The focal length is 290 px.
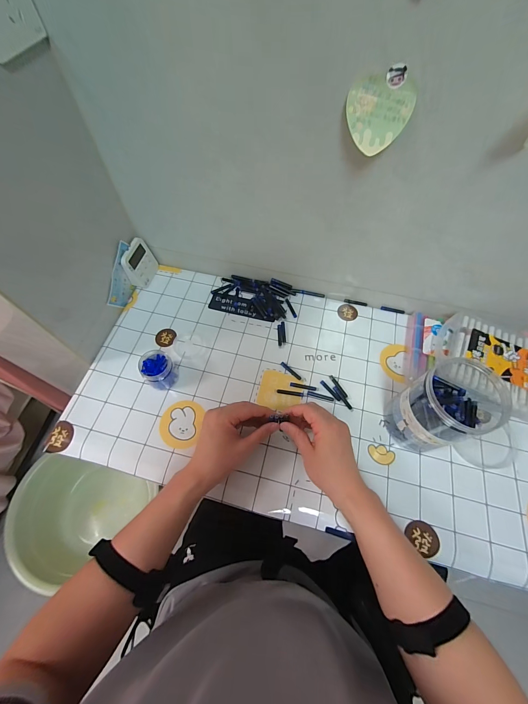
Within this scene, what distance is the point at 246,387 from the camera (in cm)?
51.2

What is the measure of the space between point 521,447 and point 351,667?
42.0 centimetres

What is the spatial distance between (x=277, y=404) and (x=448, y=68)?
45.9 centimetres

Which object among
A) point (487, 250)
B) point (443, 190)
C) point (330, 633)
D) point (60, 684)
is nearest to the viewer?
point (60, 684)

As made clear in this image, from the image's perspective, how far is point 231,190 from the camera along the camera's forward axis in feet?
1.60

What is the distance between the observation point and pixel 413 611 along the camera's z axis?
1.005 ft

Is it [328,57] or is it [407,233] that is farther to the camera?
[407,233]

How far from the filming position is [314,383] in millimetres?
515

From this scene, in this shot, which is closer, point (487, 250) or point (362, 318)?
point (487, 250)

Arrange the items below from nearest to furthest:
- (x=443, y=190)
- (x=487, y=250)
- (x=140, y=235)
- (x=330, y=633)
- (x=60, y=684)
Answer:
(x=60, y=684), (x=330, y=633), (x=443, y=190), (x=487, y=250), (x=140, y=235)

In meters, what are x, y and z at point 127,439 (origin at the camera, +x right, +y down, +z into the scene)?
(-0.220, 0.142, 0.463)

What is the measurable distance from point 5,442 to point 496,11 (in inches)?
51.44

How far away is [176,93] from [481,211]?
442 millimetres

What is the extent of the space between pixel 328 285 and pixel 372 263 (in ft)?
0.32

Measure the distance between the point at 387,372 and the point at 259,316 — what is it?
27.0 centimetres

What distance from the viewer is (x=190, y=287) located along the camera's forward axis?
2.024ft

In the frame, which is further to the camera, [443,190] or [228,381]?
[228,381]

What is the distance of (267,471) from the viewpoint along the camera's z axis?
450 mm

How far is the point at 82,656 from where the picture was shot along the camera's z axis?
293mm

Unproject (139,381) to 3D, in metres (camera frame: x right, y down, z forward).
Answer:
(-0.222, 0.053, 0.511)

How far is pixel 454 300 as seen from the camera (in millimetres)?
533

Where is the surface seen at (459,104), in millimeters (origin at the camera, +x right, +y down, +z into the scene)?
(208, -264, 305)

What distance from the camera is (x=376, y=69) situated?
11.56 inches
